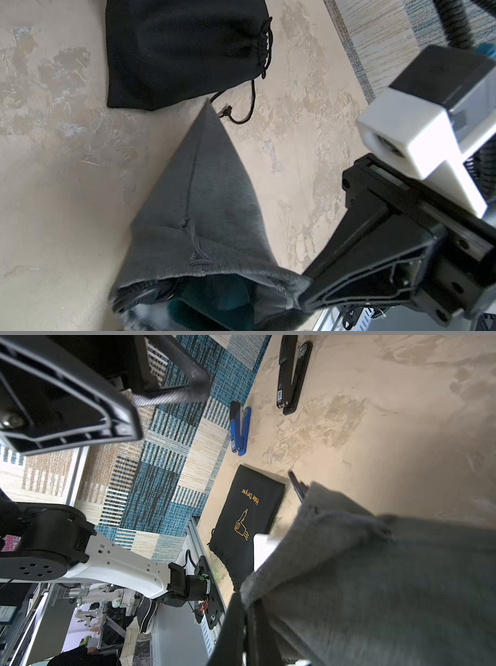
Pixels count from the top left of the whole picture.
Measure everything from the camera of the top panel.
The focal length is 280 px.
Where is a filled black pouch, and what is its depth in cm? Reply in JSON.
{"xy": [177, 31], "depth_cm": 29.6}
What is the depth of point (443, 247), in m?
0.166
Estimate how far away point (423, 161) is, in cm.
12.2
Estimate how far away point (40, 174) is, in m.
0.286
